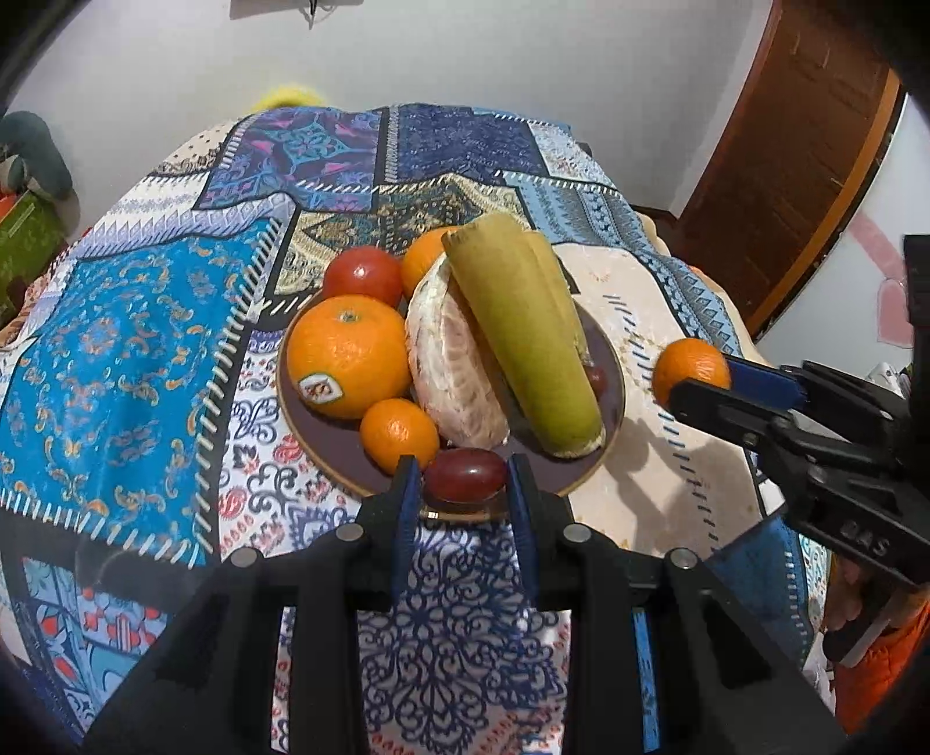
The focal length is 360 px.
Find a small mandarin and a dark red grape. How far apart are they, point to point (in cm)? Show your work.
Small mandarin: at (400, 433), depth ≈ 13.3 cm
Dark red grape: at (464, 475), depth ≈ 11.3 cm
Gap in the image plane ≈ 2.6 cm
Depth gap = 13.3 - 11.3 = 2.0 cm
Distance = √(gap in the image plane² + depth gap²) = √(2.6² + 2.0²) = 3.3 cm
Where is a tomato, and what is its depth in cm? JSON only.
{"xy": [364, 274], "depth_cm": 18.1}
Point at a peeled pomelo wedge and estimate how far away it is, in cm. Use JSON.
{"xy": [451, 363], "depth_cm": 14.3}
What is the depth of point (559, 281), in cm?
20.3
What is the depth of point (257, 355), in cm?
18.0
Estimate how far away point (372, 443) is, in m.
0.13
